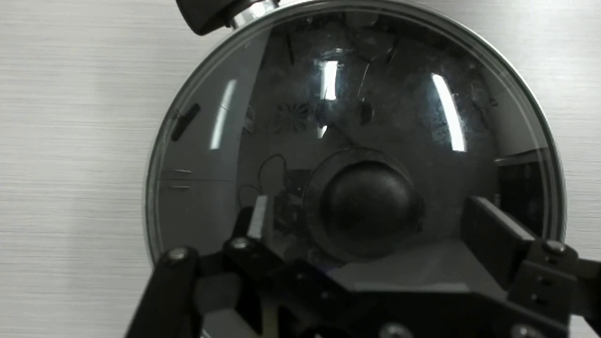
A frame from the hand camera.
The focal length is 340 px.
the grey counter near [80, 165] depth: 32.3 cm
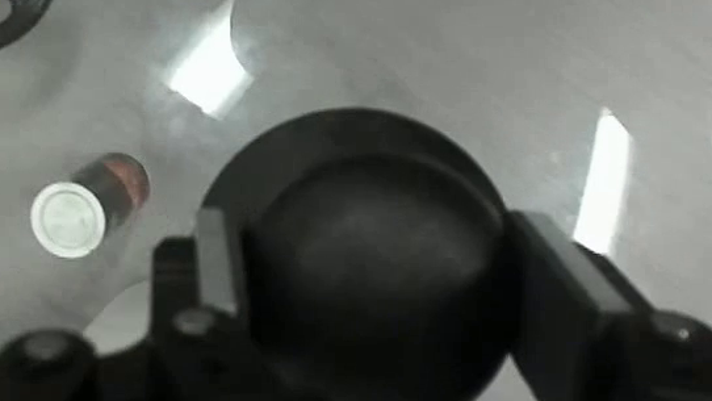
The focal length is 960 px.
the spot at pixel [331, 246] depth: 15.7 cm
